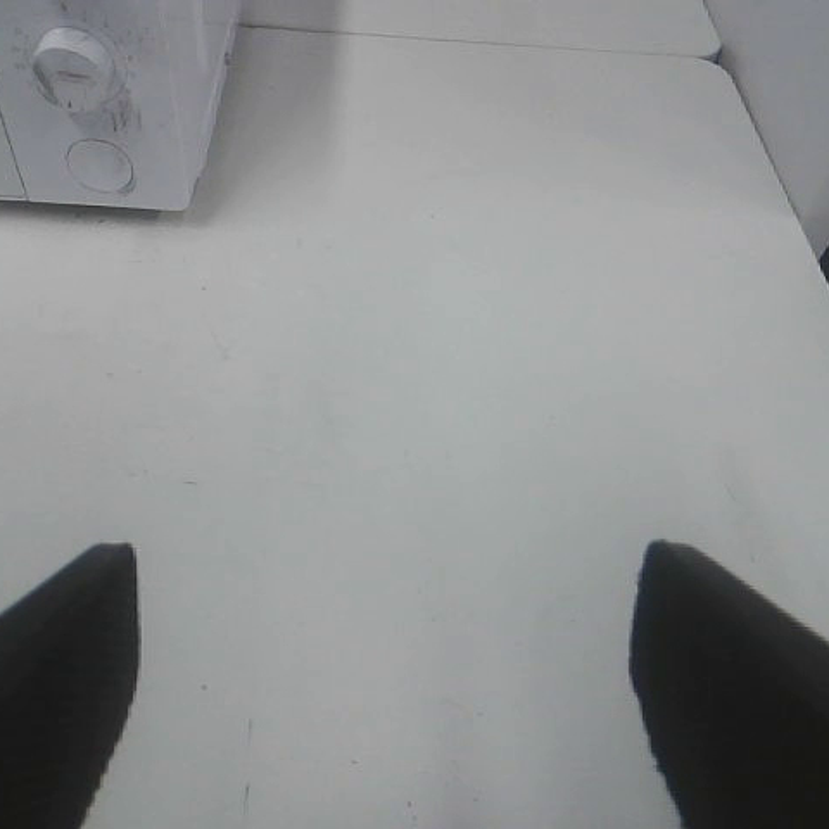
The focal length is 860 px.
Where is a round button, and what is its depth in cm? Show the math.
Location: (101, 164)
Edges: (68, 166), (132, 166)
Apparent size = 132 - 68 = 64 px
Actual size ≈ 3.5 cm
Depth = focal length · actual size / apparent size = 860 · 3.5 / 64 = 47.0 cm
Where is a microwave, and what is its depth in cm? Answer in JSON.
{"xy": [69, 102], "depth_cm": 43.4}
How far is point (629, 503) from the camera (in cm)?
41.9
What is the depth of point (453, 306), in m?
0.496
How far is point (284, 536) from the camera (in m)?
0.395
